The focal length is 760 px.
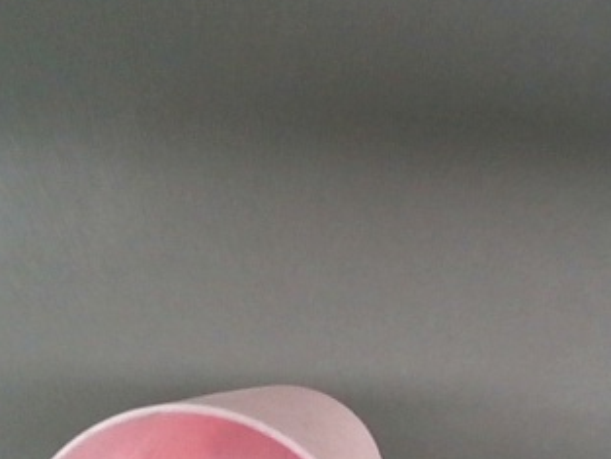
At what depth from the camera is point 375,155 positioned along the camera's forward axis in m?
0.336

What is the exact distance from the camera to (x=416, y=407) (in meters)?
0.325

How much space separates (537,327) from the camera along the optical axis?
0.316m

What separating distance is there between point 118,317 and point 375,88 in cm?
15.5

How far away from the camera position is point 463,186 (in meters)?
0.327

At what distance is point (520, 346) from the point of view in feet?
1.041

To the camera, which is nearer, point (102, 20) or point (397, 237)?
point (397, 237)

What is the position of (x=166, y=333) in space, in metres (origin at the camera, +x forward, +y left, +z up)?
(0.350, 0.062, -0.047)

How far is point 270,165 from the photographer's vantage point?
34.5cm

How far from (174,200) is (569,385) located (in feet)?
0.635

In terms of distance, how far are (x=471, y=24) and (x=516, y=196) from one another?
7.7 centimetres

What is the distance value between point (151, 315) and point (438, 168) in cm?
14.5

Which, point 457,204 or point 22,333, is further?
point 22,333

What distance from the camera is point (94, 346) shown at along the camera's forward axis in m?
0.356

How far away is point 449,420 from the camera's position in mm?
321

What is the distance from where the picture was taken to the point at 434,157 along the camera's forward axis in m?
0.331

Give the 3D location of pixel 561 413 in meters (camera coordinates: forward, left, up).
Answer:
(0.312, -0.111, -0.079)

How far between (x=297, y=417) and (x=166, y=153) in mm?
198

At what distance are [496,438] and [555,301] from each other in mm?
65

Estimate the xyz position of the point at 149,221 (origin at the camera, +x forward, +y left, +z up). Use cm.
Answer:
(35.5, 6.9, 0.3)

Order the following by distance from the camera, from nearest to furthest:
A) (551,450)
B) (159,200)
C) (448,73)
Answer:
(551,450)
(448,73)
(159,200)

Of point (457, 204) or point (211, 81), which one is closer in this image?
point (457, 204)

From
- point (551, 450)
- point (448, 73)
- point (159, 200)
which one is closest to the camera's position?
point (551, 450)
